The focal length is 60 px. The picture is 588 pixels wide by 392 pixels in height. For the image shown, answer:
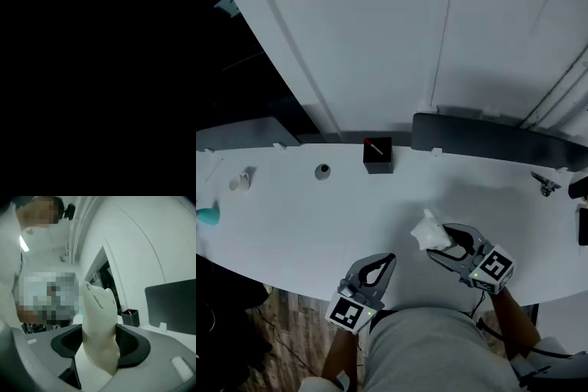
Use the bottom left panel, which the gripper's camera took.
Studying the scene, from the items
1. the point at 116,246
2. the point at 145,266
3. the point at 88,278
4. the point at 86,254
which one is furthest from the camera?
the point at 88,278

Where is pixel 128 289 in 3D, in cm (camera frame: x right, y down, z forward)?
(34.5, -5.5, 61.3)

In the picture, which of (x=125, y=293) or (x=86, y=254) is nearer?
(x=125, y=293)

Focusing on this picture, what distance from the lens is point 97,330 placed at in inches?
3.23

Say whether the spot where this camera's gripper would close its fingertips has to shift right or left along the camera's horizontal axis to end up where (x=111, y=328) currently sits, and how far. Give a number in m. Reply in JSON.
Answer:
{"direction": "right", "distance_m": 0.027}

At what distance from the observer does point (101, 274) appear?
4.952ft

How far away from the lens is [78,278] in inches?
102.33

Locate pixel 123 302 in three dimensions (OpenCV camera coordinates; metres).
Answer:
(0.327, 0.112, 0.699)

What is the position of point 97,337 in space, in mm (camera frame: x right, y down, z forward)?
(-1, 71, 81)

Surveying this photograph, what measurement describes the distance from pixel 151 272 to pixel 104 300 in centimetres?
52.6

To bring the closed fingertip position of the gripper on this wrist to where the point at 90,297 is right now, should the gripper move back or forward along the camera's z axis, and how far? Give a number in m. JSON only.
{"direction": "back", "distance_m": 0.020}

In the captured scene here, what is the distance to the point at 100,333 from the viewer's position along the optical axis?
0.269ft

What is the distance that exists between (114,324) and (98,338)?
0.036m

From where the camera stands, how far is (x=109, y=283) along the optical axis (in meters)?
1.520

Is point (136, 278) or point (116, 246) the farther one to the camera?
point (116, 246)

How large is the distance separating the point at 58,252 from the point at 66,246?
0.871 meters

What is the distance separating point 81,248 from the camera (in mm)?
1812

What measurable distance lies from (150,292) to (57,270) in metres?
3.055

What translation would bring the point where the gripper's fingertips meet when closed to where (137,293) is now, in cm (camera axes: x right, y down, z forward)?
(40.3, -5.8, 41.1)

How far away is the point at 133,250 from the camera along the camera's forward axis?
16.42 inches

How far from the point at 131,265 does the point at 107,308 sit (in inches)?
23.71

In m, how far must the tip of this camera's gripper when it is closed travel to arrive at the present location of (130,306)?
0.660

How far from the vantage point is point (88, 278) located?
7.280 ft

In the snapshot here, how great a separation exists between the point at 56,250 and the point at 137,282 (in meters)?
3.360

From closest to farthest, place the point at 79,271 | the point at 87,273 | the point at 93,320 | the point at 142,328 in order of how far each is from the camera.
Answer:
the point at 93,320
the point at 142,328
the point at 87,273
the point at 79,271

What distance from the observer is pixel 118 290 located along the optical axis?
0.733 m

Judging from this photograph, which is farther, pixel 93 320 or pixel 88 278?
pixel 88 278
